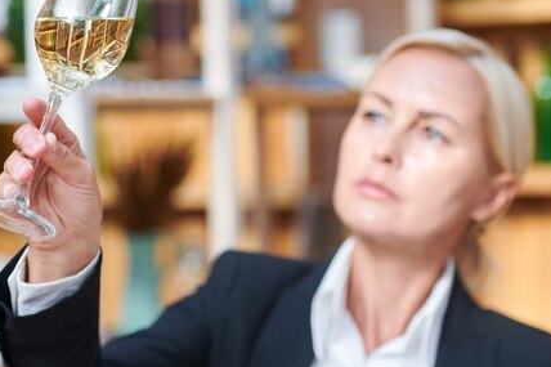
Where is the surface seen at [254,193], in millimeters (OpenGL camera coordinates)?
(-54, -26, -2545)

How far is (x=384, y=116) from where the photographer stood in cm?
133

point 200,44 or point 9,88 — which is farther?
point 200,44

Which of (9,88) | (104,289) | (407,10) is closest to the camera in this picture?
(9,88)

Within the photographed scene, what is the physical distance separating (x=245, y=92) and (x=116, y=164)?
1.47ft

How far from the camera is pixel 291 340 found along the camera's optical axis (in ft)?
4.19

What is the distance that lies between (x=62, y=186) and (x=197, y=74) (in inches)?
49.5

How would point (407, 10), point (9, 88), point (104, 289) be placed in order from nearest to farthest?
point (9, 88)
point (407, 10)
point (104, 289)

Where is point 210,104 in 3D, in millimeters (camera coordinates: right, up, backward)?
(-120, 145, -1863)

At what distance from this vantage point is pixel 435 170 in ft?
4.27

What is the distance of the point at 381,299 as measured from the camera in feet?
4.37

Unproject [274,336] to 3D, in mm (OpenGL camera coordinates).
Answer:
(-1, -194, -1284)

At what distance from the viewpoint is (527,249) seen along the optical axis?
2.75 m

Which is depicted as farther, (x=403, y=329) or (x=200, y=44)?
(x=200, y=44)

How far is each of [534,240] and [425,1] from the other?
2.46 ft

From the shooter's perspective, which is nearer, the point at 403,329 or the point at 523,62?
the point at 403,329

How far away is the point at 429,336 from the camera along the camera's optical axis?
130 cm

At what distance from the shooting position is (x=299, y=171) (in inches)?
110

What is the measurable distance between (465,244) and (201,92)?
1.98 feet

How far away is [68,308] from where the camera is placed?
94cm

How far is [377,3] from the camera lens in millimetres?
2641

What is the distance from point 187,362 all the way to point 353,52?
133 cm

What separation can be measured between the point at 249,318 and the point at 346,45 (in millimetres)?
1235
